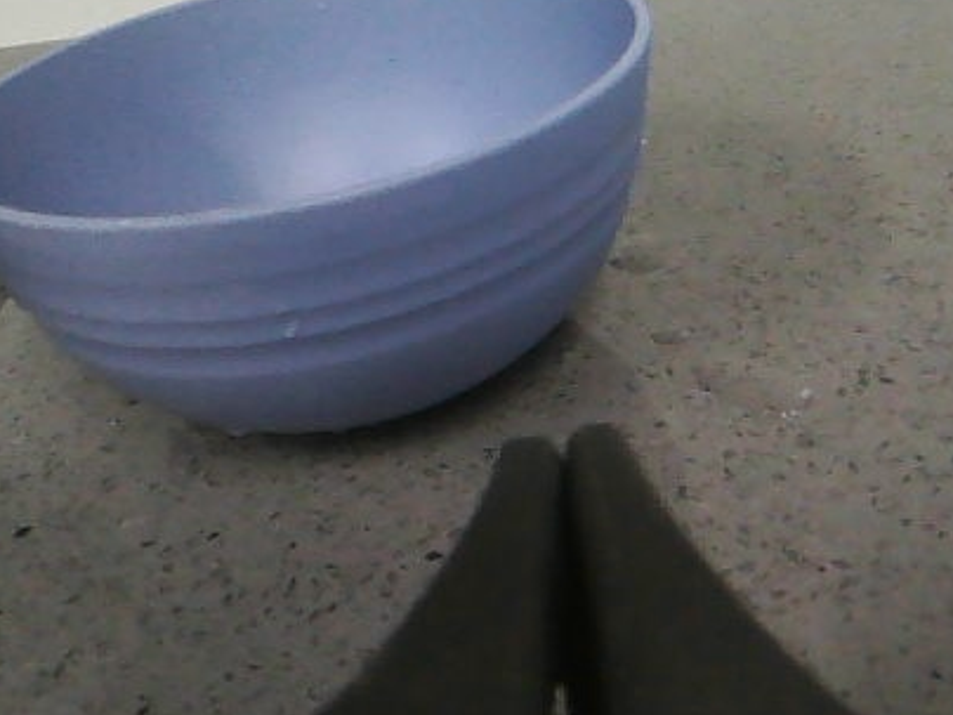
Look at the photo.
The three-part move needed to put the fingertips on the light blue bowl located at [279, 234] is 4.6 centimeters left, 0.1 centimeters up and 7.5 centimeters forward.
